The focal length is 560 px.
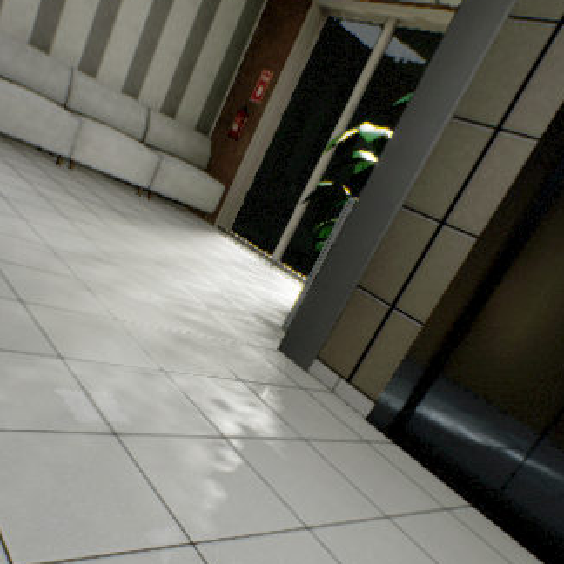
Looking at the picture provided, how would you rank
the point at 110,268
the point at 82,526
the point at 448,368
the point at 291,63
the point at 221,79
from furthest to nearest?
the point at 221,79 → the point at 291,63 → the point at 110,268 → the point at 448,368 → the point at 82,526

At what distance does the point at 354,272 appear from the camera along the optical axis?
3450mm

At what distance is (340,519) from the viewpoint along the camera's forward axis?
6.29ft

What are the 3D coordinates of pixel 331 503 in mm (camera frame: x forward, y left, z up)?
(1998, -182, -829)

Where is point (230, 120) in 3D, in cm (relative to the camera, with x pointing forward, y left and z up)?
(897, 84, 235)

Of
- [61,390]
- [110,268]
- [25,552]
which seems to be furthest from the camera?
[110,268]

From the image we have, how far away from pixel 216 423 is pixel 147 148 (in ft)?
20.6

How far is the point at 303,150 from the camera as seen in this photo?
26.5ft

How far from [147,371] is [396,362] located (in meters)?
1.47

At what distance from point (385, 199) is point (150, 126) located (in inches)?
223

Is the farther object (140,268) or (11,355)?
(140,268)

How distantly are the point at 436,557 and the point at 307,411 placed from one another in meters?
1.00

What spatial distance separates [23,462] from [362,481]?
1.47m

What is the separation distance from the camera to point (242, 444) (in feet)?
6.91

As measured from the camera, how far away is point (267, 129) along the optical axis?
851cm

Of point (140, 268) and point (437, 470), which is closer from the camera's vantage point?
point (437, 470)

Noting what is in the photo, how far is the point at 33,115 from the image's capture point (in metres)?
6.50

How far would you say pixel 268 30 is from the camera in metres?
8.80

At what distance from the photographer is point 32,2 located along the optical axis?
22.6 feet

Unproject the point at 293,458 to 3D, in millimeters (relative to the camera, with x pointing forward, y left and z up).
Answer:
(2209, -43, -728)

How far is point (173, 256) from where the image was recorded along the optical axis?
16.4 feet

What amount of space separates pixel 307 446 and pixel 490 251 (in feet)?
4.43

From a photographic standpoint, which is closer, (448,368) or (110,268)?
(448,368)
